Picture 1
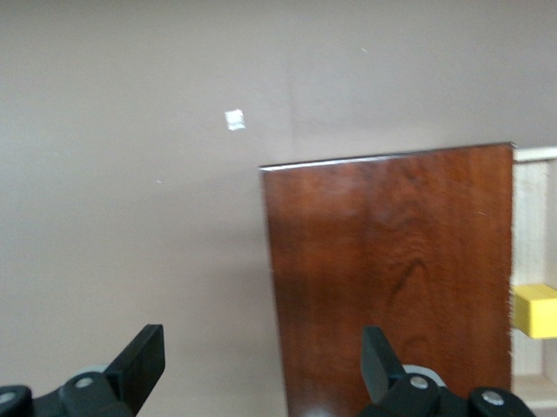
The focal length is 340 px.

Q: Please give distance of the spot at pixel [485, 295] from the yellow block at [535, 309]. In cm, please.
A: 10.7 centimetres
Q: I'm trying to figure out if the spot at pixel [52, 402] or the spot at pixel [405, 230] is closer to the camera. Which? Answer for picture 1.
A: the spot at pixel [52, 402]
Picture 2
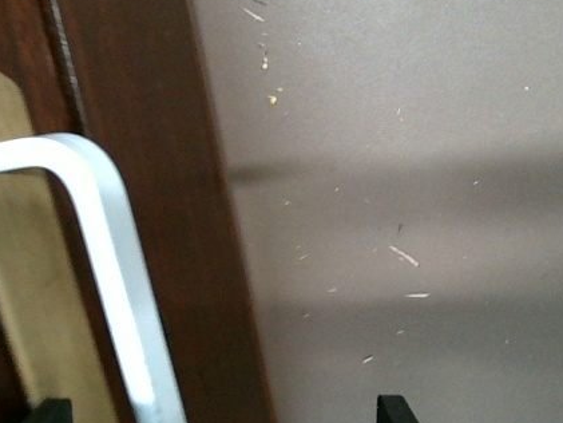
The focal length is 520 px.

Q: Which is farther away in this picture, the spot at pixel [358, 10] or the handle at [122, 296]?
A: the spot at pixel [358, 10]
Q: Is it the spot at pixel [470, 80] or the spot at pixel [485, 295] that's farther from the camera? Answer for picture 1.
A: the spot at pixel [470, 80]
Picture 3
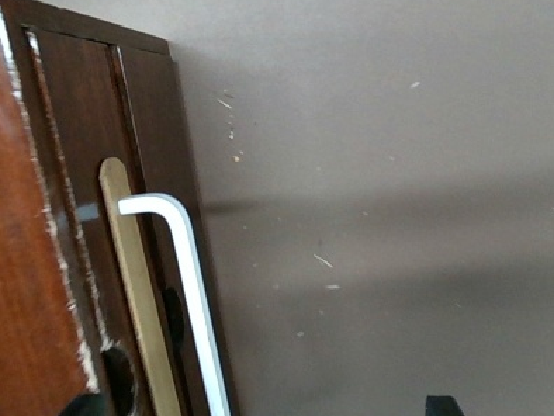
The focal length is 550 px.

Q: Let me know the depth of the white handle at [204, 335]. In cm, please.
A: 27.2 centimetres
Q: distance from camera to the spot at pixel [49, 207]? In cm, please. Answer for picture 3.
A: 21.7 centimetres
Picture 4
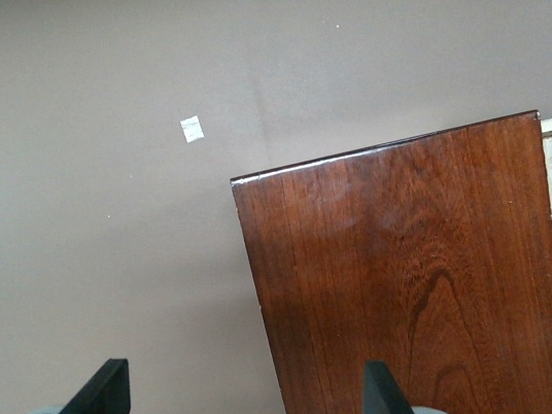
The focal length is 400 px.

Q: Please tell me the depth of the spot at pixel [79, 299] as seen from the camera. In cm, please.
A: 55.3 centimetres
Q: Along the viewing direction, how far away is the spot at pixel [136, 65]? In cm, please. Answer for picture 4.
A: 52.4 centimetres
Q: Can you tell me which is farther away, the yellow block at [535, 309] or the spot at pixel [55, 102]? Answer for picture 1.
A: the spot at pixel [55, 102]
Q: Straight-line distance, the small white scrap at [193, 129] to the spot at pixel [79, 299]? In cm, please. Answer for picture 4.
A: 28.9 centimetres
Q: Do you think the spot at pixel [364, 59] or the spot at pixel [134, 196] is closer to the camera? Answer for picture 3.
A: the spot at pixel [134, 196]
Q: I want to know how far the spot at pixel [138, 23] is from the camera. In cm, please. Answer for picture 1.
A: 53.0 centimetres
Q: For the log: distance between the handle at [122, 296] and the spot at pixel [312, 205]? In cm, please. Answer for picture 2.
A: 15.7 centimetres
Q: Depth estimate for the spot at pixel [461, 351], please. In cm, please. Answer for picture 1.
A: 37.0 centimetres
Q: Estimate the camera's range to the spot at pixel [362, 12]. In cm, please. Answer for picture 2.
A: 24.4 centimetres
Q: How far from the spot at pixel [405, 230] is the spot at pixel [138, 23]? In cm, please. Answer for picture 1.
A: 51.0 centimetres
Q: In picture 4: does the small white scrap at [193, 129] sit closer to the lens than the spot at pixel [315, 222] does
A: no
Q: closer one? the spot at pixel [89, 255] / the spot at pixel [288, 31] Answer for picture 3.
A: the spot at pixel [89, 255]
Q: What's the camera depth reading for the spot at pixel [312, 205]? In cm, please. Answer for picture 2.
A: 27.4 centimetres
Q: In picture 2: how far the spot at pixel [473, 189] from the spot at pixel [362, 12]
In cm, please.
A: 9.8 centimetres
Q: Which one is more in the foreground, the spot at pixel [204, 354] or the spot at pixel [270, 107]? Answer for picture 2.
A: the spot at pixel [204, 354]
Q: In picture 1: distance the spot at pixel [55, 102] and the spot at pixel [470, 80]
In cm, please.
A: 67.1 centimetres
